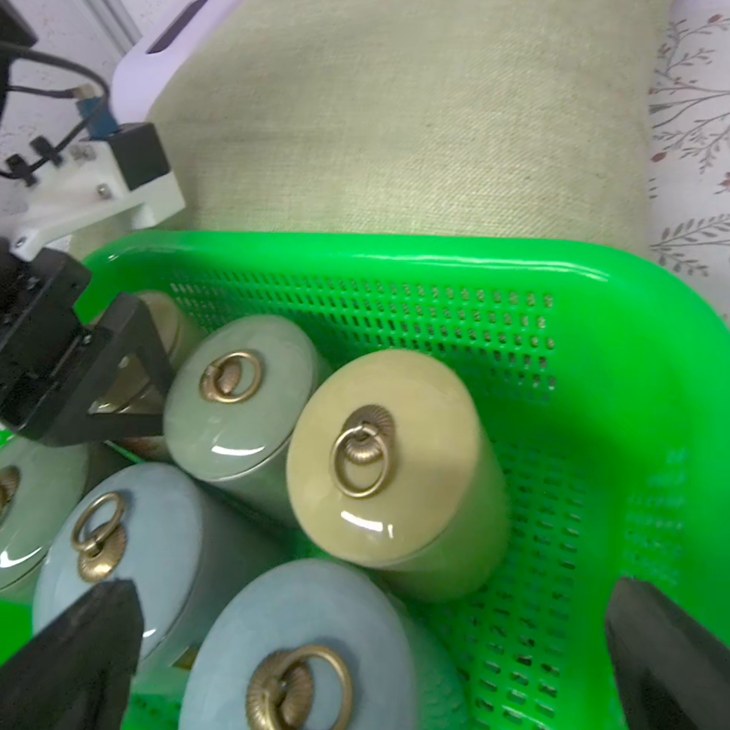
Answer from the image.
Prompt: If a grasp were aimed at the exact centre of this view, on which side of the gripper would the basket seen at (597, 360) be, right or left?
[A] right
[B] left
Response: A

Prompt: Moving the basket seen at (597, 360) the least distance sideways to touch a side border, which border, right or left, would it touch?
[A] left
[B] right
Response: B

